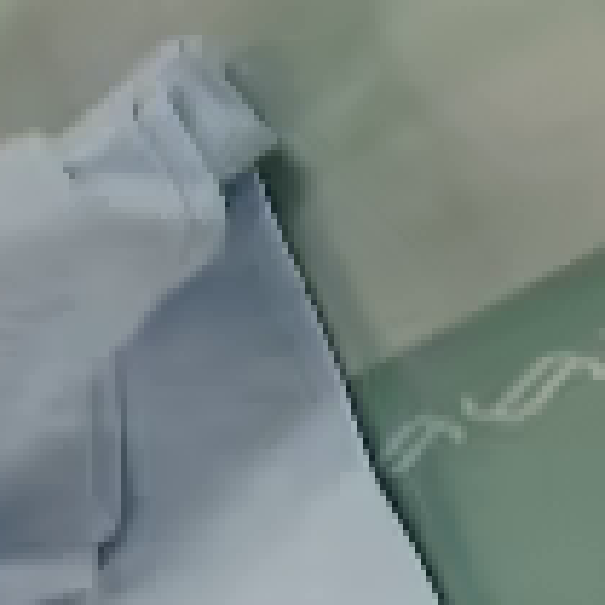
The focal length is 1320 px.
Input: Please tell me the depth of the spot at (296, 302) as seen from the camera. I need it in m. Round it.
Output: 0.29
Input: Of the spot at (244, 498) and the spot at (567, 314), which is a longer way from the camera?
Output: spot at (244, 498)
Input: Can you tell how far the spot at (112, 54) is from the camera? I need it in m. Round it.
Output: 0.31
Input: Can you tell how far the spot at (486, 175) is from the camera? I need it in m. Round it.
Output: 0.26
